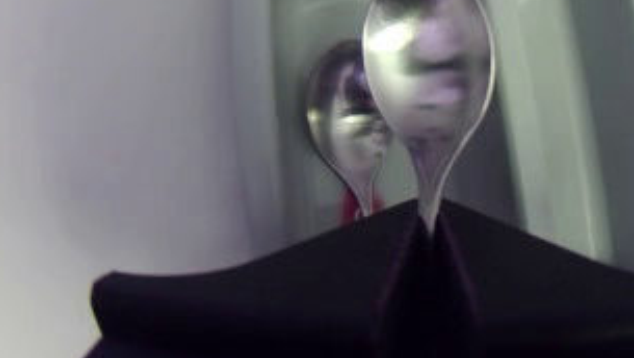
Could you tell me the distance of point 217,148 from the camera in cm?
14.5

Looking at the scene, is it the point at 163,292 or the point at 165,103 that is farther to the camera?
the point at 165,103

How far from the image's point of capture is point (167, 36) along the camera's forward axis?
144mm

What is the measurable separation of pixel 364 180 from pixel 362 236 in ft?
0.202

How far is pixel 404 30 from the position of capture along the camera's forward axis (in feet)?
0.295

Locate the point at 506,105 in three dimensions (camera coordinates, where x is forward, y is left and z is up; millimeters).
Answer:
(111, -47, 18)

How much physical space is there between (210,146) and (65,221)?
0.186ft

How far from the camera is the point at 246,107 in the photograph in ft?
0.371

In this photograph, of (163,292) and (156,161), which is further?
(156,161)

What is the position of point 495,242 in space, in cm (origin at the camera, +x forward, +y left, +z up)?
(6.8, -2.6, -1.0)

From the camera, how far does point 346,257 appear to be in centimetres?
6.7

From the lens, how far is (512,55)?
110 mm

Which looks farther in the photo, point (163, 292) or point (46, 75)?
point (46, 75)

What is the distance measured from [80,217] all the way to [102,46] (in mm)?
55

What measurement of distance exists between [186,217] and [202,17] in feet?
0.207

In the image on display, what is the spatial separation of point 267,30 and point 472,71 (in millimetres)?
53

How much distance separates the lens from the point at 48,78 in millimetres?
140

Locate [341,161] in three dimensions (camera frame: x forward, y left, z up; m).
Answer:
(0.136, -0.007, 0.005)

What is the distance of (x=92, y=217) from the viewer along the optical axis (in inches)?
5.53

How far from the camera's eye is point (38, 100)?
0.140m
